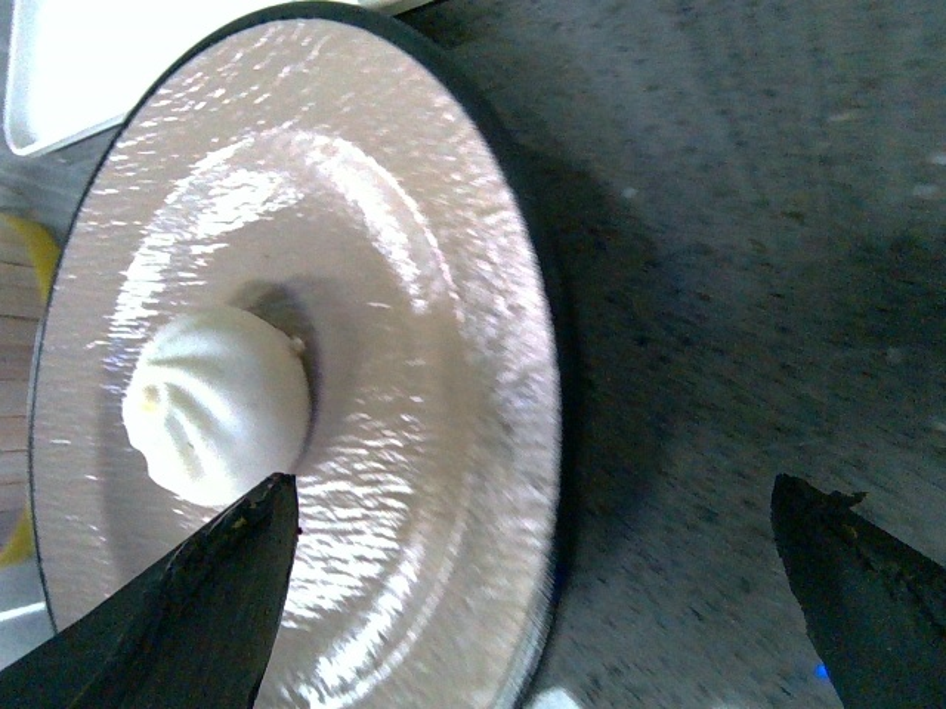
<question>Does the ray from the fingers go within 3.1 cm of the small round white steamed bun at (215, 406)? Reply YES or NO.</question>
<answer>NO</answer>
<question>Does the ray from the fingers go within 3 cm of the plate at (306, 177)? Reply YES or NO.</question>
<answer>NO</answer>
<question>how much further forward from the fingertips to the small round white steamed bun at (215, 406)
Give it in cm. Round it. Just the number.</question>
<answer>5</answer>
